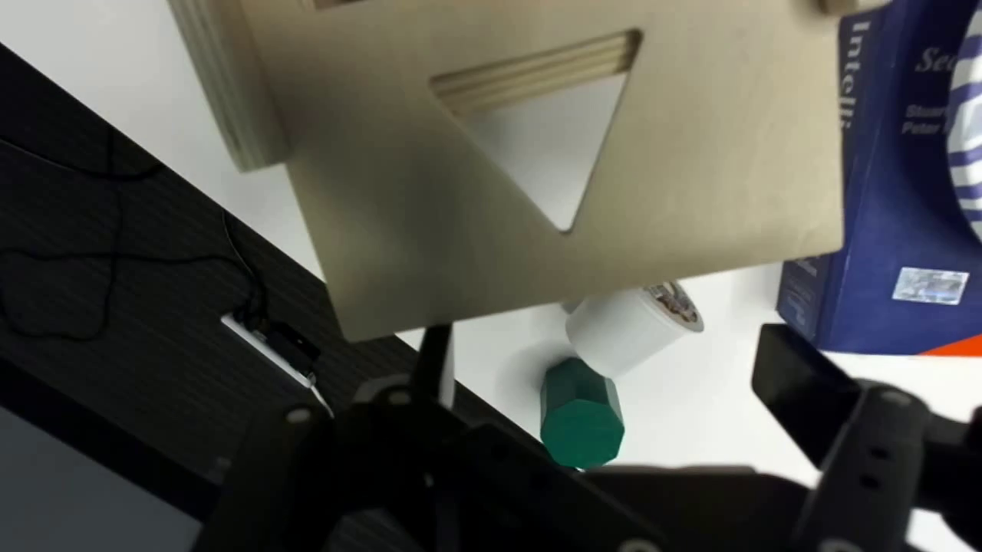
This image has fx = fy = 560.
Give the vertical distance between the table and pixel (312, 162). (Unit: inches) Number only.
5.1
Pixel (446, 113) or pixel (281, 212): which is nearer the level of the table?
pixel (281, 212)
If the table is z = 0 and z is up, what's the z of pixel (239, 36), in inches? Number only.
5.3
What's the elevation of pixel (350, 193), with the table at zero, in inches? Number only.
5.1
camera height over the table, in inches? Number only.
10.3
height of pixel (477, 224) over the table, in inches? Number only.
5.0
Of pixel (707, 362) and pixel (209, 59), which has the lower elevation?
pixel (707, 362)
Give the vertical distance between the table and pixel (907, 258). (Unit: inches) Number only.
1.4
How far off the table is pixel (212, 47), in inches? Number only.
5.5
